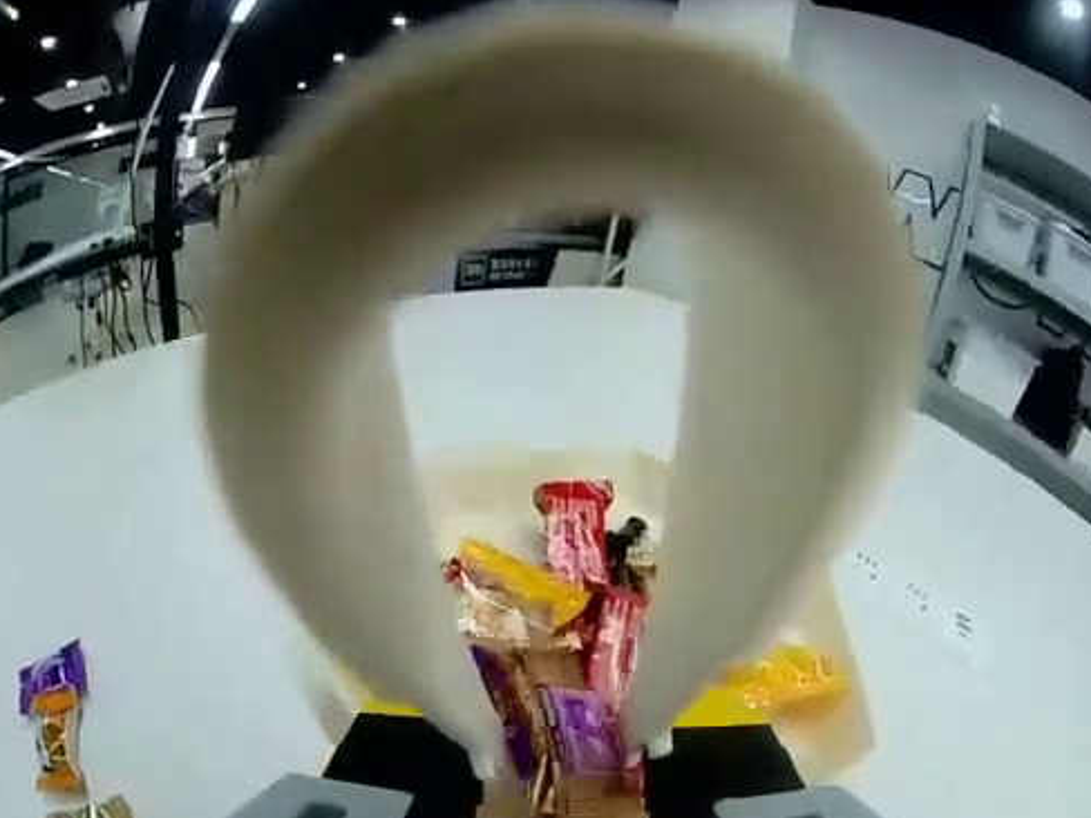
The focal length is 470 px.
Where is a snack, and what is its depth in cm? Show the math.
Location: (571, 508)
Edges: (544, 534), (604, 534)
Apparent size = 604 - 544 = 60 px
Real size ≈ 2.5 cm
Distance from the camera = focal length × real size / apparent size = 470 × 2.5 / 60 = 19.6 cm
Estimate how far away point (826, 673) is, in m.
0.14
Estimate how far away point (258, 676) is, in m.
0.14
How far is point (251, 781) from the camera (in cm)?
10.6
